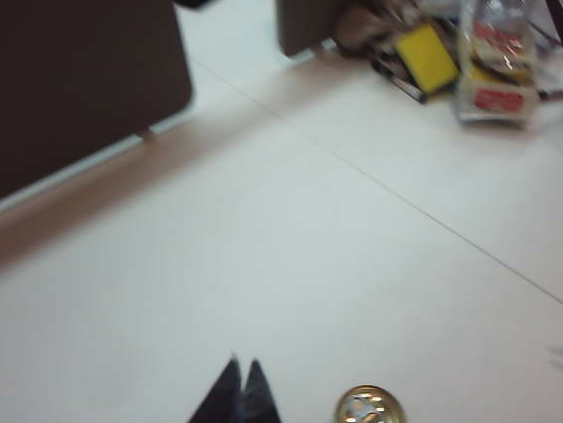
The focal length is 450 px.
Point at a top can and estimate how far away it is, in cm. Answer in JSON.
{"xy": [370, 412], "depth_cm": 34.3}
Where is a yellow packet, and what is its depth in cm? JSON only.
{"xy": [427, 56], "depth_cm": 79.6}
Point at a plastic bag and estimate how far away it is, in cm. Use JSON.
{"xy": [497, 53], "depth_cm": 72.4}
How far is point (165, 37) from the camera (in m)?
0.657
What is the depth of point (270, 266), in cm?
56.9
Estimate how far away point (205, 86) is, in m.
0.861
